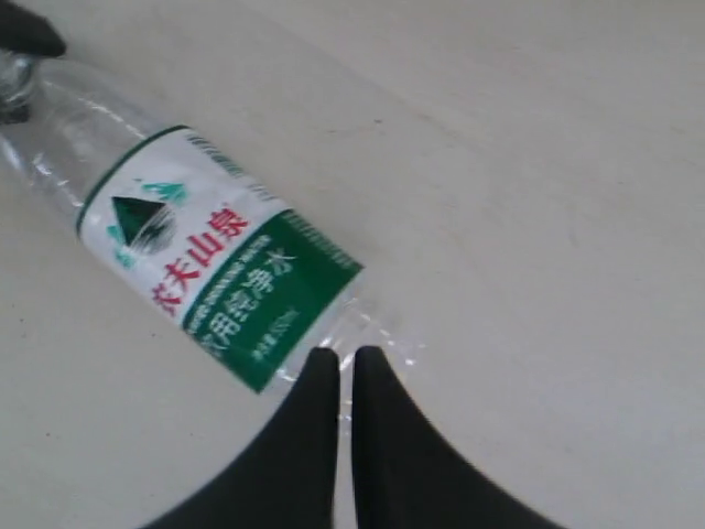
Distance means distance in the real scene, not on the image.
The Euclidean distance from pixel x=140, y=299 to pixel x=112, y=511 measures 10.5 centimeters.
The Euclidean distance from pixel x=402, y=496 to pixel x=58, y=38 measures 26.5 centimeters.
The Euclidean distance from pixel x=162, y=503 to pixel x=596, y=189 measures 24.8 centimeters.
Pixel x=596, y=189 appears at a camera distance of 23.8 centimeters.
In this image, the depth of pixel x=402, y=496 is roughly 6.5 centimeters.
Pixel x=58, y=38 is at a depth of 25.2 centimeters.
